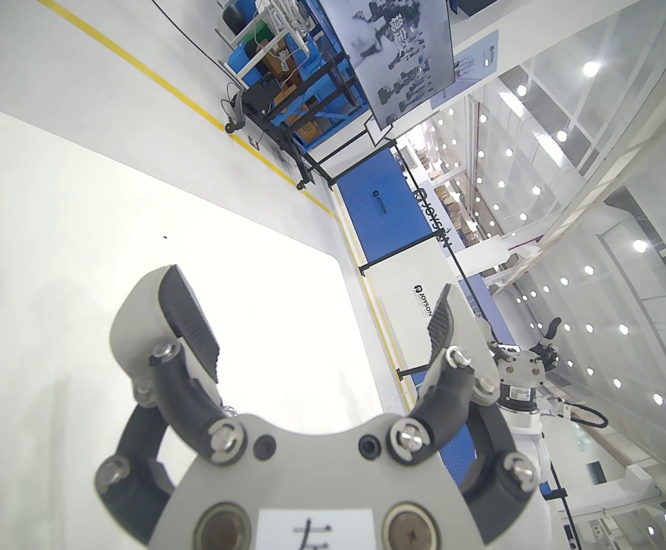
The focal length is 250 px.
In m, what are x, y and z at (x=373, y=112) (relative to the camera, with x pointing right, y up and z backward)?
(0.446, 1.466, -2.206)

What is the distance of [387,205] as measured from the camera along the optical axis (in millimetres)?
2933

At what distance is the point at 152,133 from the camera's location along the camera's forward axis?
126.5cm

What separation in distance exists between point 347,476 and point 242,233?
0.44m

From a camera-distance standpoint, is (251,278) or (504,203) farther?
(504,203)

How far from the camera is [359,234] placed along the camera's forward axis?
308.8 centimetres

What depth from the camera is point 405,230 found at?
9.247ft

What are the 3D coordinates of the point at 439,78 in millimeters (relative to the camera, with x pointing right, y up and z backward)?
(991, 1688, -2041)

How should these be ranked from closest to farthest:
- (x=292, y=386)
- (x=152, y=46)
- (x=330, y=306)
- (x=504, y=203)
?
(x=292, y=386)
(x=330, y=306)
(x=152, y=46)
(x=504, y=203)

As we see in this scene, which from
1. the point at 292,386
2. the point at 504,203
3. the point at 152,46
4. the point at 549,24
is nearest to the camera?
the point at 292,386

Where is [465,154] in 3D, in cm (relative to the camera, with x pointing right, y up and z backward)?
(363.5, 308.5, -621.1)

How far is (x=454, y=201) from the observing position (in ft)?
21.15

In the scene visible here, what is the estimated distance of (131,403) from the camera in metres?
0.22

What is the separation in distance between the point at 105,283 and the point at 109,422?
0.13 metres

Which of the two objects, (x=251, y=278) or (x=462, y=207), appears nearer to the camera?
(x=251, y=278)

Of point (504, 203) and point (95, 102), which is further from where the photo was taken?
point (504, 203)

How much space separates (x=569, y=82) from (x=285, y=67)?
14.314ft

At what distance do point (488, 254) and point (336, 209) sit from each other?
4.40 meters

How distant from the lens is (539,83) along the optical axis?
385.9cm

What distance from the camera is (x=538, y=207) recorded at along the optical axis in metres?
5.16

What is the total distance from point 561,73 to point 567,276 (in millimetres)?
4079

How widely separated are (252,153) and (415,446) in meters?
2.42

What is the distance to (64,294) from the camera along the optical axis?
0.20 metres
